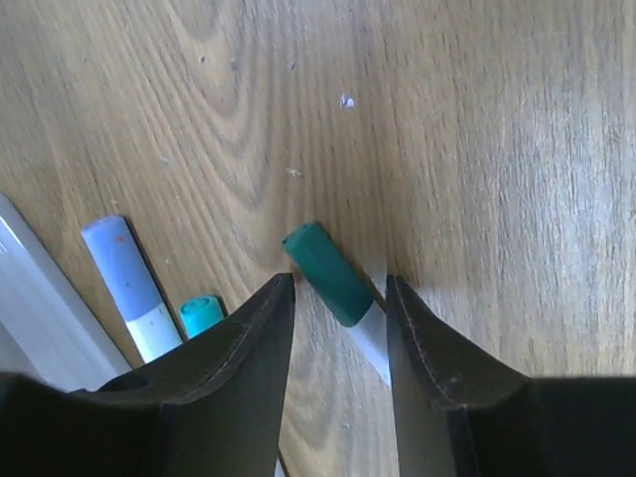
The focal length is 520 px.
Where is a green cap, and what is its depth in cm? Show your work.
Pixel: (347, 296)
Edges: (297, 230), (362, 316)
Apparent size = √((362 - 297)² + (316 - 230)²) = 108 px
Physical size ≈ 3.2 cm
Distance = focal length × physical size / apparent size = 520 × 3.2 / 108 = 15.4 cm
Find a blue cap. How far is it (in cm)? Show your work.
Pixel: (108, 237)
Edges: (98, 219), (145, 312)
Apparent size = √((145 - 98)² + (312 - 219)²) = 104 px
Physical size ≈ 3.1 cm
Distance = focal length × physical size / apparent size = 520 × 3.1 / 104 = 15.5 cm
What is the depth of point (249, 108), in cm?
13.9
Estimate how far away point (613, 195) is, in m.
0.137
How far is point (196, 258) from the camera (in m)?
0.157
